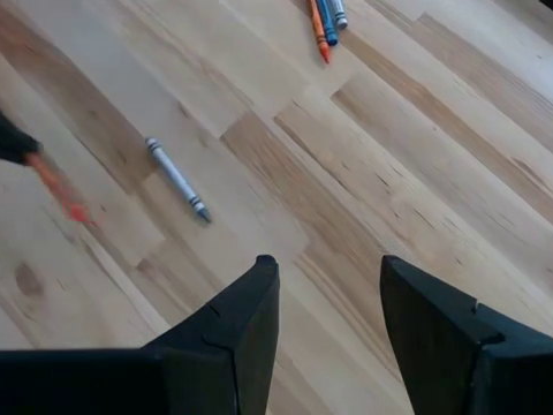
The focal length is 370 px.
Question: A bar sliding in from the right side of the image would reach which one last, the orange crayon near 317,22 or the grey-white crayon near 152,144?
Answer: the grey-white crayon

Question: Would panning the wrist camera slightly right bring the grey-white crayon near 152,144 nearer the image centre?
Answer: no

